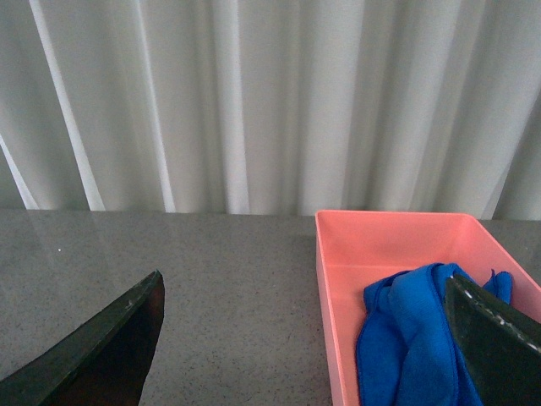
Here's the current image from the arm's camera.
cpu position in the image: not found
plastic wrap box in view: 0
